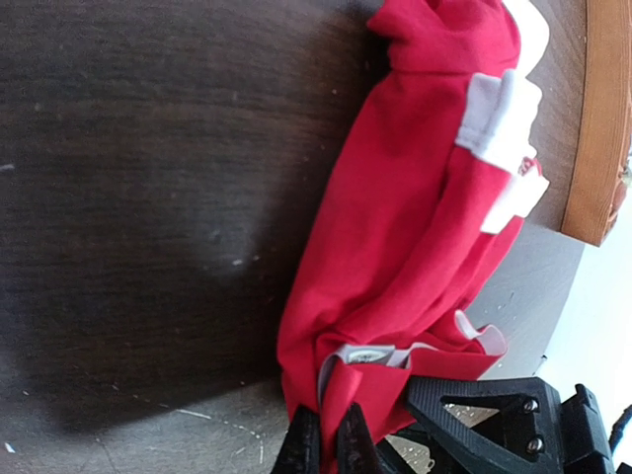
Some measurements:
Q: What is the range offset of the spot at pixel (322, 256) behind the spot at pixel (160, 176)? (in m) Roughly is fine.
A: 0.02 m
Q: From where the camera sits, does the spot at pixel (300, 57) lie nearer than the spot at pixel (565, 191)? Write 1 for yes and 0 for no.
A: 1
Q: How much distance separates the camera from the underwear at (395, 247)? (in m) Roughly is fine.
A: 0.09 m
Q: Tell me the distance between the camera and the spot at pixel (158, 354). (in m) Roughly is fine.
A: 0.08 m
Q: how far away is the spot at pixel (173, 350) from the camera in this shot
(in m) Roughly is fine.
A: 0.08 m
Q: Tell me the distance between the camera and the spot at pixel (472, 150). (in m) Roughly is fine.
A: 0.08 m
Q: How far do you reckon the spot at pixel (472, 150) is from the underwear at (395, 247)? (in m) Roughly is fine.
A: 0.03 m
